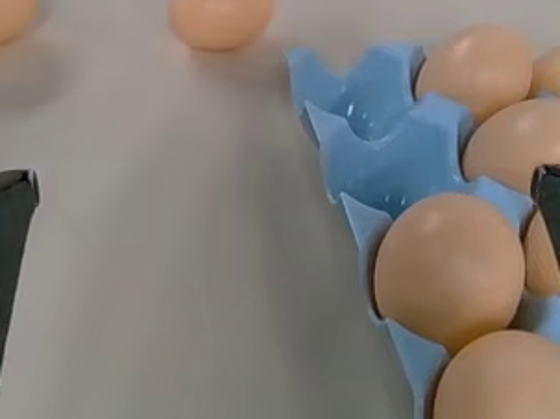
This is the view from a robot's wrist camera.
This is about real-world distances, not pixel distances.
Point column 512, row 296 and point column 311, row 59 are 12 centimetres apart.
Point column 287, row 312 and point column 551, row 346 are 8 centimetres apart.
Point column 207, row 50 and point column 333, row 131 are 10 centimetres apart.
Point column 287, row 312 has a depth from the camera of 23 centimetres.
Comparing point column 333, row 131 and point column 551, row 346, the smaller distance from the camera belongs to point column 551, row 346.
Looking through the camera, point column 311, row 59 is about 28 centimetres away.
